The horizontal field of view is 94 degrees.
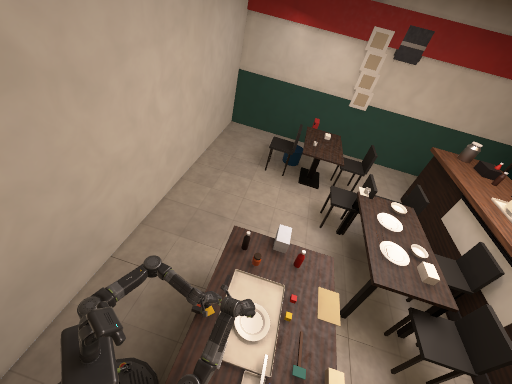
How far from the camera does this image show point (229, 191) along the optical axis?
3583mm

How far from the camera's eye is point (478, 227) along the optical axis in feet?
8.622

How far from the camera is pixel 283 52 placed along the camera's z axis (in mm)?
4495

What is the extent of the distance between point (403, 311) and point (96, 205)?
3.269 m

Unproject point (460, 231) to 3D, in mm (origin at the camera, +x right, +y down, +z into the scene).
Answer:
(2452, 474, 2846)

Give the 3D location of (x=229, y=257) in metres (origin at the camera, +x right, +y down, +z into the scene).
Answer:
(-0.204, 0.504, 1.825)

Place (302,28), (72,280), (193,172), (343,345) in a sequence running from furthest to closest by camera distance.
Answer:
(302,28) → (193,172) → (343,345) → (72,280)

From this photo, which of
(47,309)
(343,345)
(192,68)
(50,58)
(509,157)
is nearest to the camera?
(50,58)

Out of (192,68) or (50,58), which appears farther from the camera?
(192,68)

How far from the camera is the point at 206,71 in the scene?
3.333 metres

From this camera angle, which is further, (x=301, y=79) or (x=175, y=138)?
(x=301, y=79)

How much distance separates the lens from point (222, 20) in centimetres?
333.3

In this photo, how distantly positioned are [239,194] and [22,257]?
2442 millimetres

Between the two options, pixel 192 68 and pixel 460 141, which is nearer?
pixel 192 68

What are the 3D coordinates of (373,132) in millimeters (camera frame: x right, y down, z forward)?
(2436, -1234, 4920)

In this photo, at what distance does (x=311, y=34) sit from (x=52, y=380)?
5.427 m

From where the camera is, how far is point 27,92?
4.076ft

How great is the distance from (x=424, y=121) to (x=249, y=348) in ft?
16.828

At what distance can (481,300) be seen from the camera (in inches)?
92.69

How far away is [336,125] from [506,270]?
358.0 cm

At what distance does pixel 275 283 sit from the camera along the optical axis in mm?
1725

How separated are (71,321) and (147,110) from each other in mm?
1934

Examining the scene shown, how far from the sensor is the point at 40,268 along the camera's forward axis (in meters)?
1.653
